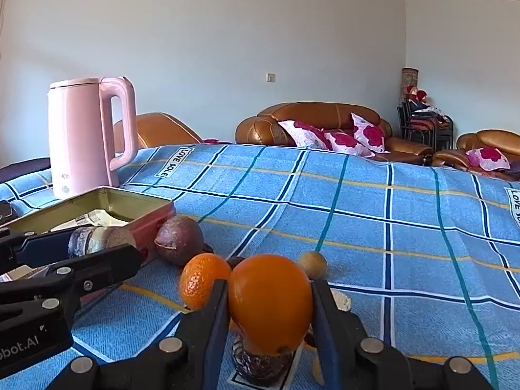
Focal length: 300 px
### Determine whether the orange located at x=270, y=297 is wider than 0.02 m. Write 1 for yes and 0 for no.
1

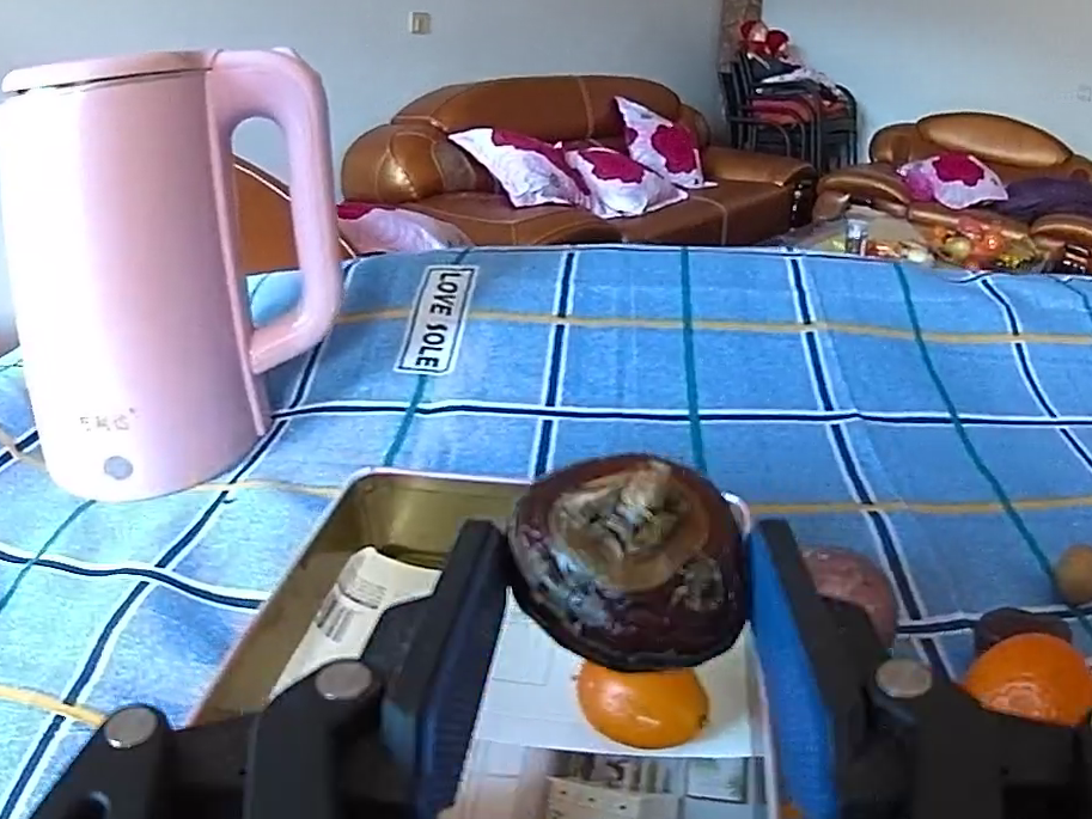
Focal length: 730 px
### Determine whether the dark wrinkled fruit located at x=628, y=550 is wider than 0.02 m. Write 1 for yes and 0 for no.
1

